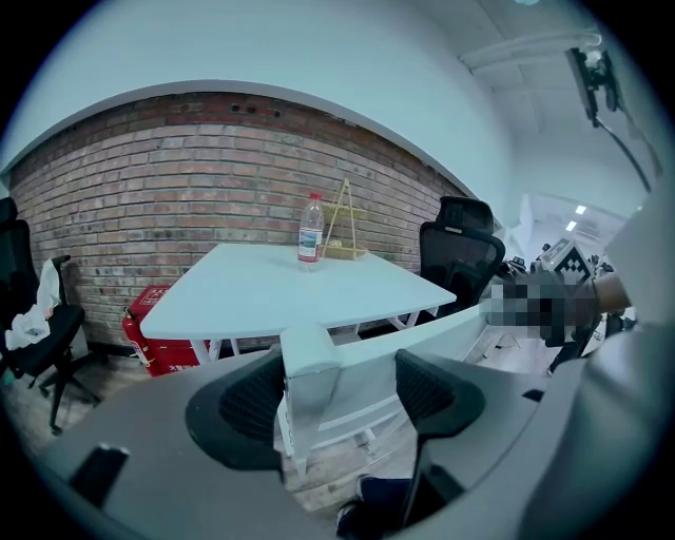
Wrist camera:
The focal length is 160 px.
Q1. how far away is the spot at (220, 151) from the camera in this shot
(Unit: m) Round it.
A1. 0.49 m

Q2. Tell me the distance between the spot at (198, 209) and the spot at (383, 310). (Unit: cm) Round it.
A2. 81 cm

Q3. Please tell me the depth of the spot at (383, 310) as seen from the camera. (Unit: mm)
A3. 331 mm

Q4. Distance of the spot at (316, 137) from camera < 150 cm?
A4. yes

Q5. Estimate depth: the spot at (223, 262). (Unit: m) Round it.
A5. 0.43 m

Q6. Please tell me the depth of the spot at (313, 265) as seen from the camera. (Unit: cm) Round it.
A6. 45 cm

